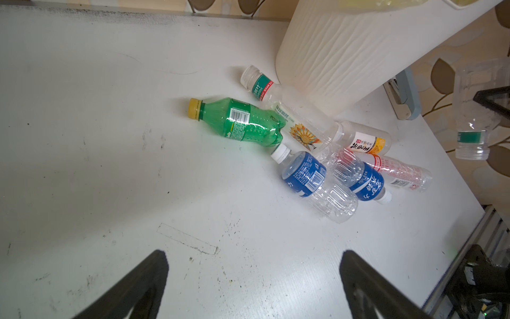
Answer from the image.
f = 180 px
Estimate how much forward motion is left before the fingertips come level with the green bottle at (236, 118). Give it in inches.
Estimated 8.3in.
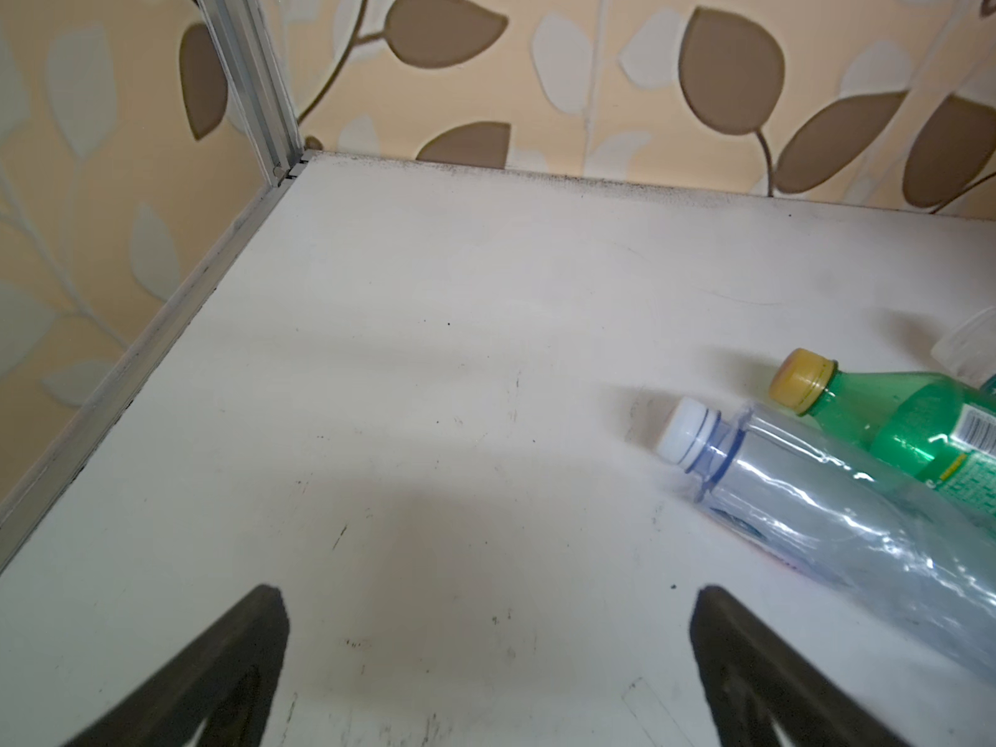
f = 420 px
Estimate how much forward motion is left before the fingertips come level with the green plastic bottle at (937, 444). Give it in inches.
Estimated 3.4in.
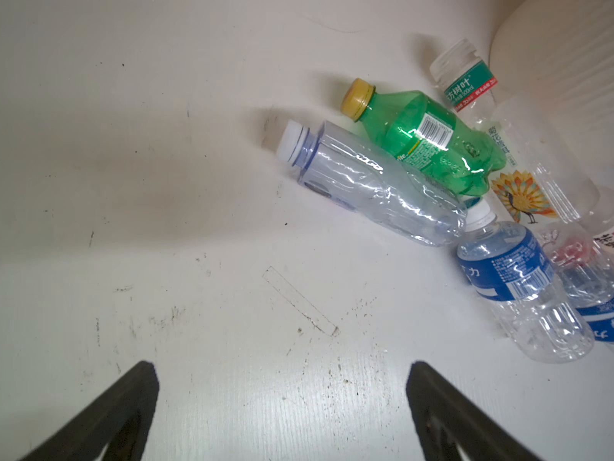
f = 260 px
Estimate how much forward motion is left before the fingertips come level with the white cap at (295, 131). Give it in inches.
Estimated 6.3in.
